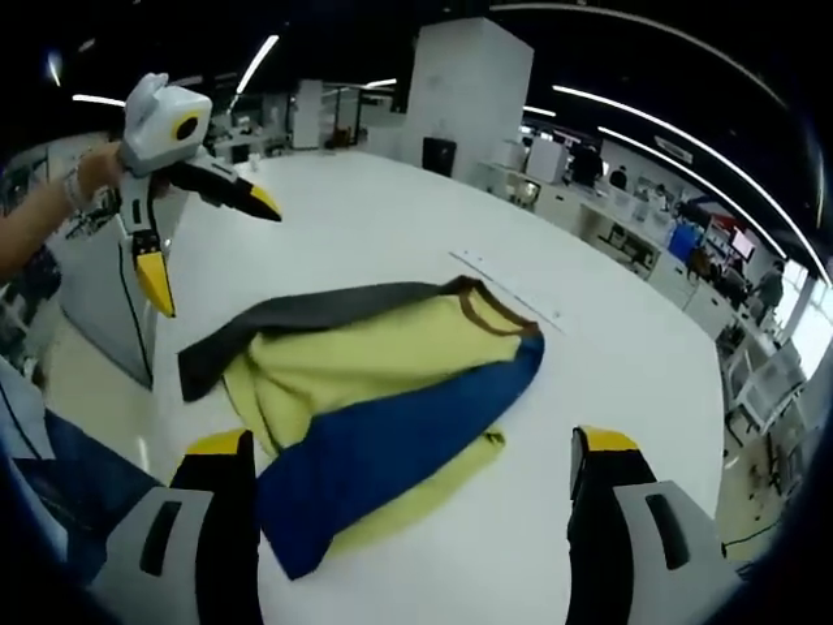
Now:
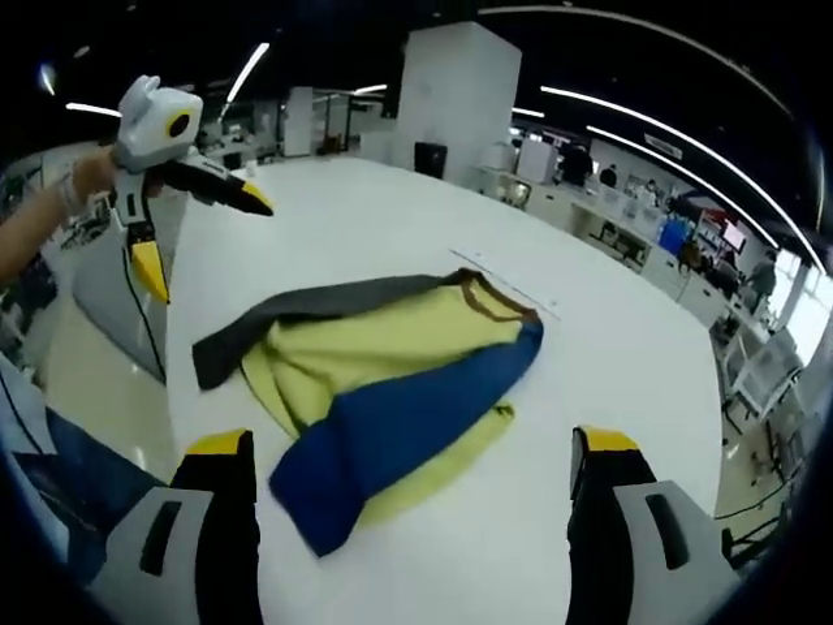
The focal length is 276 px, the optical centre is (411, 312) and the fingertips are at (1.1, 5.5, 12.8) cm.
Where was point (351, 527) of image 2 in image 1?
[323, 554]
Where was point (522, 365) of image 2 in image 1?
[520, 384]
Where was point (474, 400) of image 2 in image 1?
[465, 422]
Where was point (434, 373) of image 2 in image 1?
[423, 392]
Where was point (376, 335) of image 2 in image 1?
[364, 349]
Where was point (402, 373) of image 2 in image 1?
[389, 392]
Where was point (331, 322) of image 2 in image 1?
[316, 335]
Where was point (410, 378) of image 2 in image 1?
[398, 398]
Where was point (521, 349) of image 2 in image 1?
[519, 367]
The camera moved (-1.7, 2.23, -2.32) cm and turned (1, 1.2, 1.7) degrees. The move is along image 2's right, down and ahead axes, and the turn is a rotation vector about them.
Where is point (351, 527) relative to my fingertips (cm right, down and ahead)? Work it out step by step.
Match in image 1: (323, 554)
Lens distortion: too large to triangulate
Depth ≈ 15.2 cm
Right of the camera ≈ -4.4 cm
Down from the camera ≈ 15.6 cm
Offset = (right, down, depth) - fingertips = (-4.4, 15.6, 15.2) - (1.1, 5.5, 12.8) = (-5.5, 10.1, 2.4) cm
Between the fingers? no
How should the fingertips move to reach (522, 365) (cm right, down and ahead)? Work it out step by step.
Match in image 1: (520, 384)
Lens distortion: too large to triangulate
Depth ≈ 31.6 cm
Right of the camera ≈ 13.6 cm
Down from the camera ≈ 6.5 cm
Offset = (right, down, depth) - fingertips = (13.6, 6.5, 31.6) - (1.1, 5.5, 12.8) = (12.5, 1.0, 18.8) cm
Between the fingers? no
